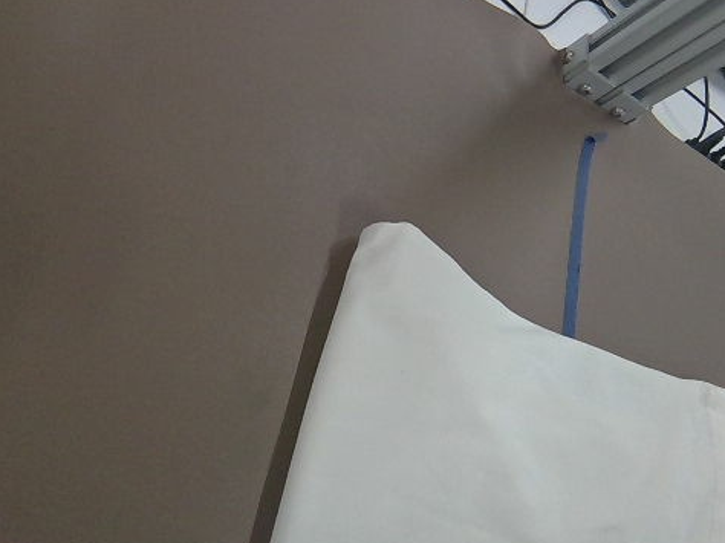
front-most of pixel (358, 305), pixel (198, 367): pixel (198, 367)
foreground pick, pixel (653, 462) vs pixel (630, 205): pixel (653, 462)
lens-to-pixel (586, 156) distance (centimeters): 49.0
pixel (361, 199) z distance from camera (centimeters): 37.7
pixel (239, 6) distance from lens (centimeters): 37.3
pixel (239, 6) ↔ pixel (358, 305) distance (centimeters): 17.1
